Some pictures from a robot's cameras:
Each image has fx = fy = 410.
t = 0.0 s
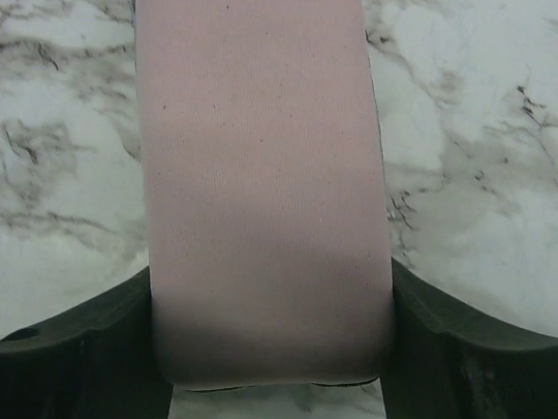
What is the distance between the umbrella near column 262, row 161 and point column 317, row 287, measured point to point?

about 3.5 cm

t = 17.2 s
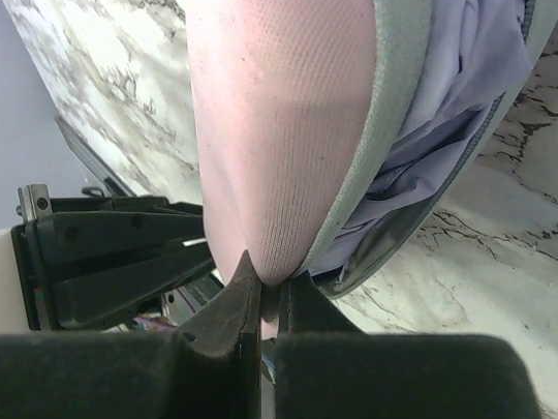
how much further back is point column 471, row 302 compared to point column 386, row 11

about 9.4 cm

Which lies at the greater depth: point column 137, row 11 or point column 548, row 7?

point column 137, row 11

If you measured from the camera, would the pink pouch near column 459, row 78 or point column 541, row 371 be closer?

the pink pouch near column 459, row 78

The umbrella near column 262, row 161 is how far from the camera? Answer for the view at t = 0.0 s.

about 10.7 cm

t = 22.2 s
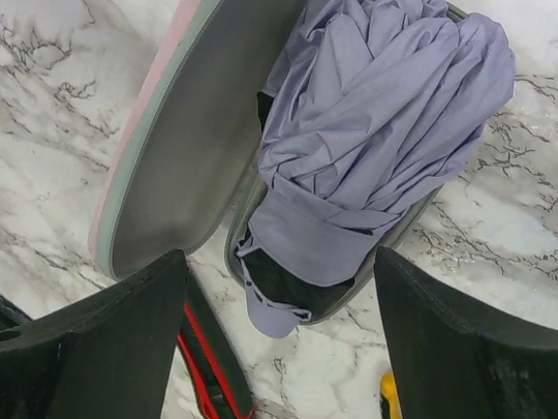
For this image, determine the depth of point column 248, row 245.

about 20.1 cm

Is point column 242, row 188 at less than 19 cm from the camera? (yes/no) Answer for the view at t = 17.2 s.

yes

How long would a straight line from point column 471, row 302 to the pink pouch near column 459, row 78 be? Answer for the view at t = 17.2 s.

about 11.0 cm

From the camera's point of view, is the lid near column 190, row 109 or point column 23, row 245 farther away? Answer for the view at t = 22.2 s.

point column 23, row 245

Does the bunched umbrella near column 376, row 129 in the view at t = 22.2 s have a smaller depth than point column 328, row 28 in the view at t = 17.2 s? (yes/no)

no

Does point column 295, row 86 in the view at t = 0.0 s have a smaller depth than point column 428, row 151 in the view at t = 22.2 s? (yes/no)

yes

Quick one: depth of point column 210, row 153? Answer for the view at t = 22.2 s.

about 20.1 cm

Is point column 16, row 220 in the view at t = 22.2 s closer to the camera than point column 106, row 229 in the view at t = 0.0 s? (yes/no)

no

